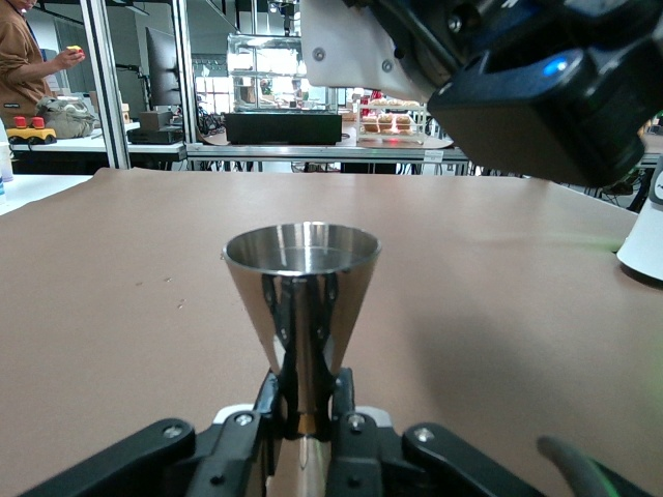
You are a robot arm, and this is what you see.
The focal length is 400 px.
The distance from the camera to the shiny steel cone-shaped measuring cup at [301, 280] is 0.103 m.
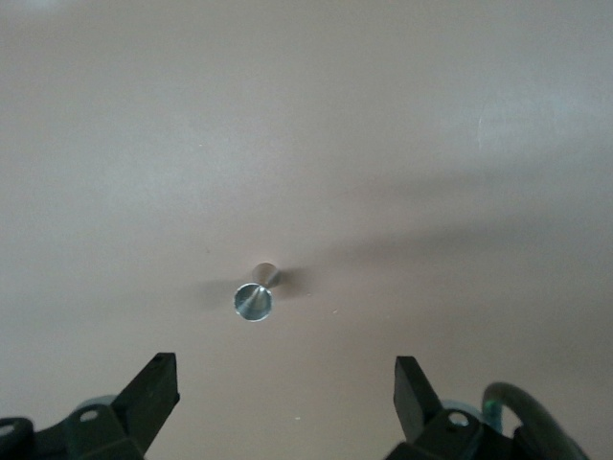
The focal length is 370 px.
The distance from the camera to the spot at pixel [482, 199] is 0.545 m.
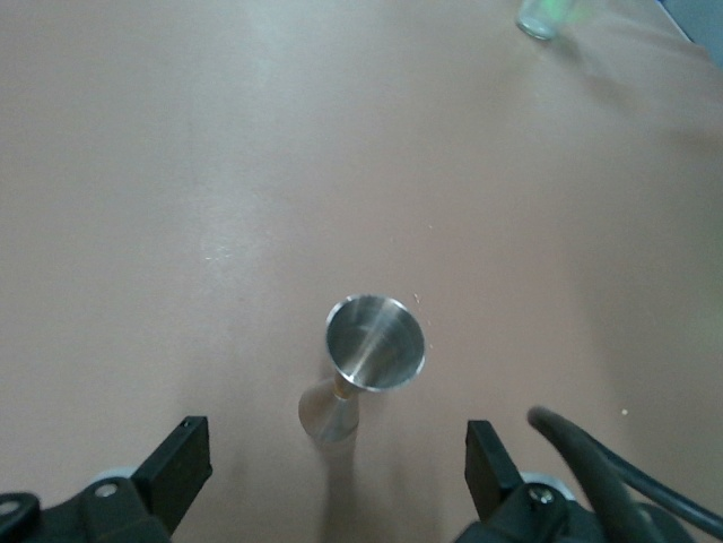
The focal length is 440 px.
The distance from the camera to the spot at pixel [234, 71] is 0.467 m.
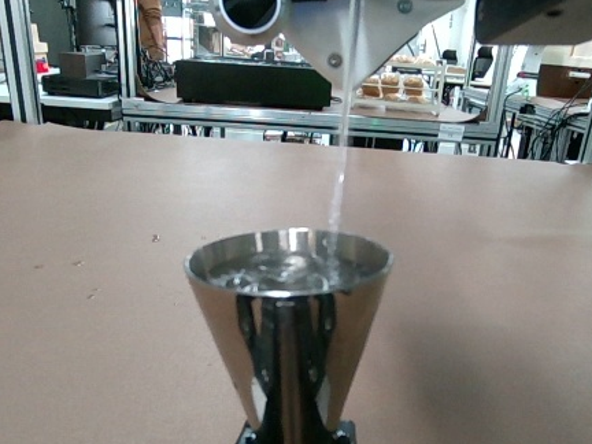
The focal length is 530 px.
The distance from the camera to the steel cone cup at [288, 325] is 0.104 m.
